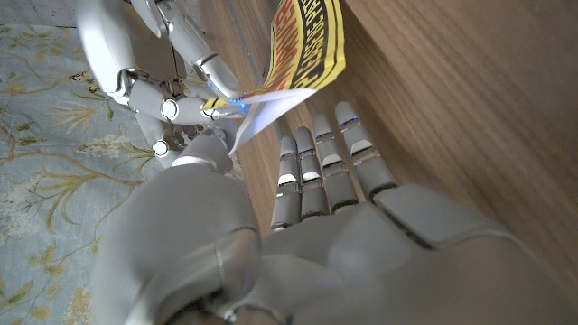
(1) Which object has the greater depth, pixel (x=250, y=85) or pixel (x=449, y=177)? Tell me briefly.
Solution: Pixel (x=250, y=85), I'd say.
(2) Which object has the greater depth, pixel (x=493, y=60) or pixel (x=351, y=29)? Tell me briefly.
Solution: Pixel (x=351, y=29), I'd say.
(3) Which object has the greater depth, pixel (x=517, y=13) or pixel (x=433, y=127)? Tell me briefly.
Solution: Pixel (x=433, y=127), I'd say.
(4) Camera-to-pixel (x=375, y=51) range? Roughly is fine. Tell me briefly.
Solution: Depth: 18 cm.
(5) How far is it from pixel (x=517, y=13) over to pixel (x=351, y=29)? Roughly is fine. Tell me briefly.
Solution: Around 12 cm.
